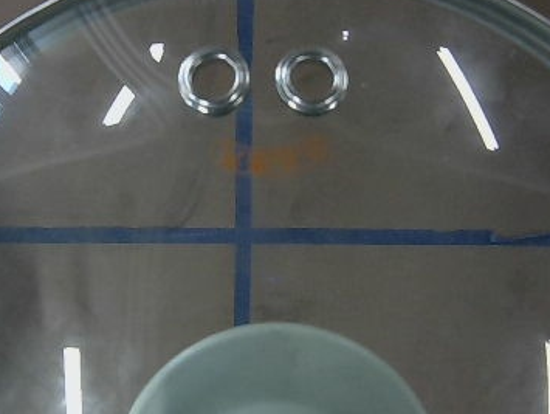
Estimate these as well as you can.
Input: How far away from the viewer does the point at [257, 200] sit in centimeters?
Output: That's 42.3 cm.
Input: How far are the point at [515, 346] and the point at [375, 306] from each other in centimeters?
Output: Looks like 8.6 cm.
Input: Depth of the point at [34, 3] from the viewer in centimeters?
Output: Looks like 42.4 cm.
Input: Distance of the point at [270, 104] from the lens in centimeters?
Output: That's 23.1 cm.
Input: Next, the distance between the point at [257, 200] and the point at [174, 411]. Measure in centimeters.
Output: ~27.6 cm
